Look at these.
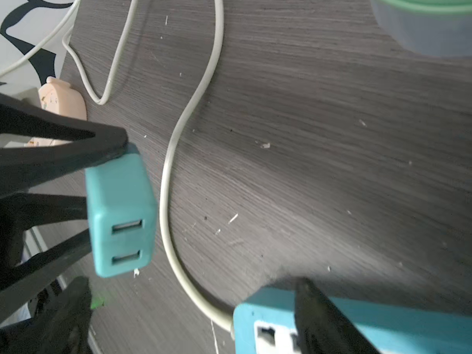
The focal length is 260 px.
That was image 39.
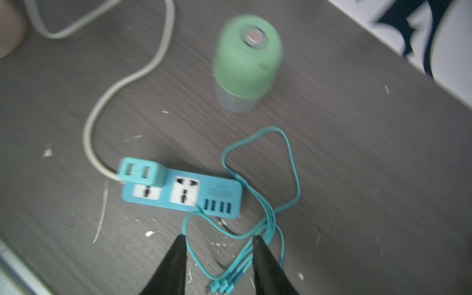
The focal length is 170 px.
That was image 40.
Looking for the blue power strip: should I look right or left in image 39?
right

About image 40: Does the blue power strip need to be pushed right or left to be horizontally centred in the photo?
right

